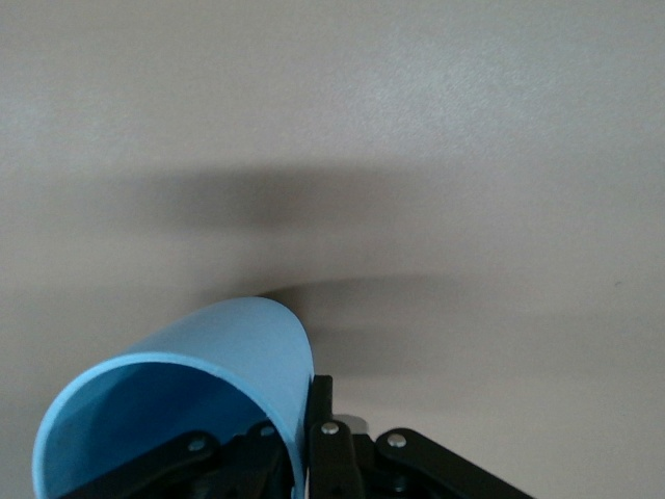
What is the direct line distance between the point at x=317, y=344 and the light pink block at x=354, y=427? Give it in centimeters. This image doesn't seem to have a light pink block in it.
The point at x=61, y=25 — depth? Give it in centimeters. 18.0 centimetres
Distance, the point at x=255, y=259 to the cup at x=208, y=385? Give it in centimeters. 6.5 centimetres
